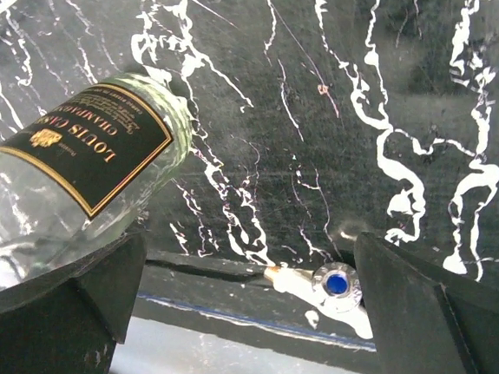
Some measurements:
- depth from camera for the bottle at <52, 193>
- 17.8 centimeters
- Distance from the end of the fingers to the label at <95, 140>, please.
- 10.6 centimeters
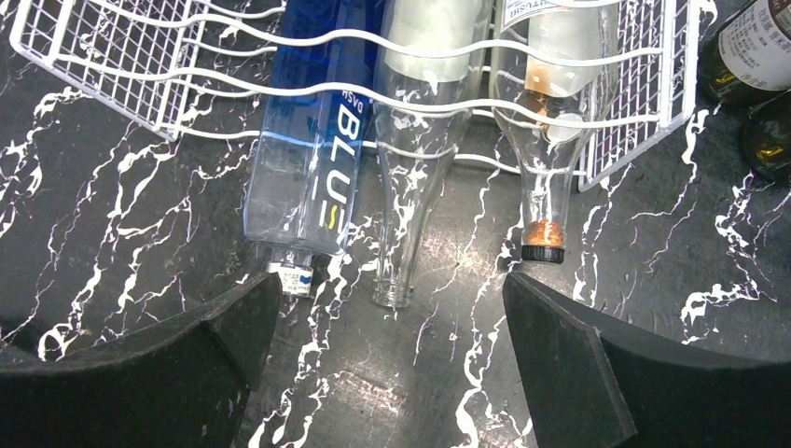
- depth from camera for the label at <754, 42>
- 29.0 centimeters
- Distance from the end of the fingers to the wine bottle at <767, 128>, please.
- 35.6 centimeters
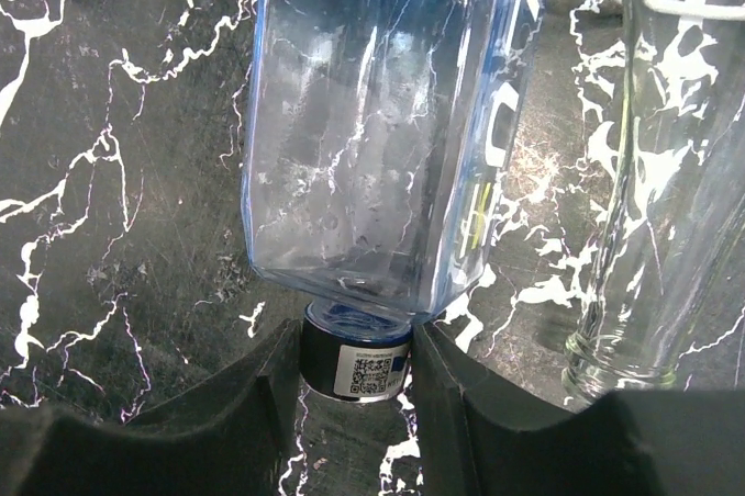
- depth from camera for the bottle at <390, 79>
- 10.1 centimeters
- Distance from the end of the fingers to the label at <370, 368>, please.
- 2.6 centimeters
